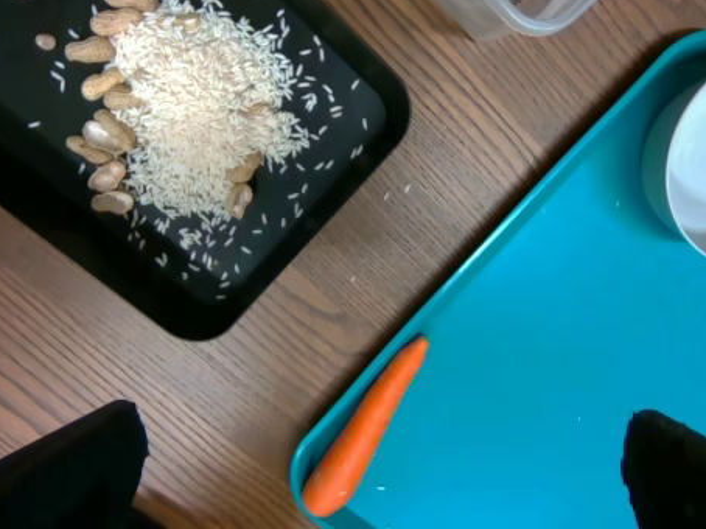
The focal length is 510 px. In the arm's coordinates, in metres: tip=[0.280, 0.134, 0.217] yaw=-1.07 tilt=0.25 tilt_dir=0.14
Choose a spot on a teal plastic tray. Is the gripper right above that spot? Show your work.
Teal plastic tray: pixel (587, 324)
Spot straight below the gripper: (351, 225)
Offset right in the image: about 0.158 m
Offset up in the image: about -0.068 m
Image right, in the arm's axes = (cos(yaw), sin(yaw)) = (cos(-1.07), sin(-1.07)) = (0.480, -0.877)
Image up, in the arm's axes = (-sin(yaw), cos(yaw)) = (0.877, 0.480)
Move = offset right * image right + offset up * image up = 0.158 * (0.480, -0.877) + (-0.068) * (0.877, 0.480) = (0.016, -0.171) m
New position = tip + move = (0.280, 0.134) + (0.016, -0.171) = (0.296, -0.037) m
Length of the move = sqrt(0.016^2 + (-0.171)^2) = 0.172 m
Lined up (within 0.02 m)? 0.172 >= 0.02, so no
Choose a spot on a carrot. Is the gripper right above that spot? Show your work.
Carrot: pixel (333, 481)
Spot straight below the gripper: (351, 225)
Offset right in the image: about -0.014 m
Offset up in the image: about -0.160 m
Image right, in the arm's axes = (cos(yaw), sin(yaw)) = (cos(-1.07), sin(-1.07)) = (0.480, -0.877)
Image up, in the arm's axes = (-sin(yaw), cos(yaw)) = (0.877, 0.480)
Move = offset right * image right + offset up * image up = -0.014 * (0.480, -0.877) + (-0.160) * (0.877, 0.480) = (-0.147, -0.065) m
New position = tip + move = (0.280, 0.134) + (-0.147, -0.065) = (0.133, 0.069) m
Length of the move = sqrt((-0.147)^2 + (-0.065)^2) = 0.161 m
Lined up (within 0.02 m)? 0.161 >= 0.02, so no
